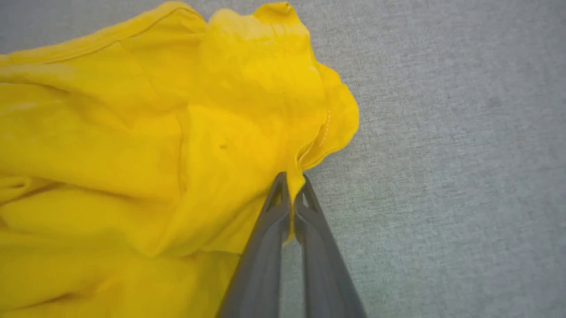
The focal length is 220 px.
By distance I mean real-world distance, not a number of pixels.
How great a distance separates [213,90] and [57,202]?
4.28 inches

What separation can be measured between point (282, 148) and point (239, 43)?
2.25 inches

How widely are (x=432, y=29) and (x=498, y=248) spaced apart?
12.0 cm

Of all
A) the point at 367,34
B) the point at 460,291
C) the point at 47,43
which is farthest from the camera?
the point at 47,43

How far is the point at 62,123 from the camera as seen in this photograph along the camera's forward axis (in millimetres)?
130

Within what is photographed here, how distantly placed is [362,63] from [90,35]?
181 millimetres

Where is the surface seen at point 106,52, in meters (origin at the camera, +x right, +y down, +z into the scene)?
(-0.117, -0.070, 0.139)

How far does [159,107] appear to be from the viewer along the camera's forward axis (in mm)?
128

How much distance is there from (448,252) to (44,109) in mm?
250

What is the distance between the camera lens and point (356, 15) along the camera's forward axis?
127 mm

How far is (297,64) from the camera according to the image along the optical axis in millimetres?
111

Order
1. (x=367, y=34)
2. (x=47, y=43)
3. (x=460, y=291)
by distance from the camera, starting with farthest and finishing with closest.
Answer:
(x=47, y=43) > (x=367, y=34) > (x=460, y=291)

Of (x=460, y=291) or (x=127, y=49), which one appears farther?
(x=127, y=49)

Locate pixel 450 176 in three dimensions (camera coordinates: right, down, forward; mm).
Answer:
(83, 9, 107)

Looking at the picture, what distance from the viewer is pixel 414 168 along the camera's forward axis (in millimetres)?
109

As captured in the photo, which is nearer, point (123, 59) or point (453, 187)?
point (453, 187)

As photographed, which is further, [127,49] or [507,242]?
[127,49]

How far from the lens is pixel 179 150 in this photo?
12.1cm

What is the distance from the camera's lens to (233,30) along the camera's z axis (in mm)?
111

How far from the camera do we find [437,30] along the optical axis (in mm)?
121

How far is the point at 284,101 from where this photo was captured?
0.11m

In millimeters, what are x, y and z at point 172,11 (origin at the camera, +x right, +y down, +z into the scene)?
(-69, -91, 132)

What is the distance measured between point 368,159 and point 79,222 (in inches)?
6.18
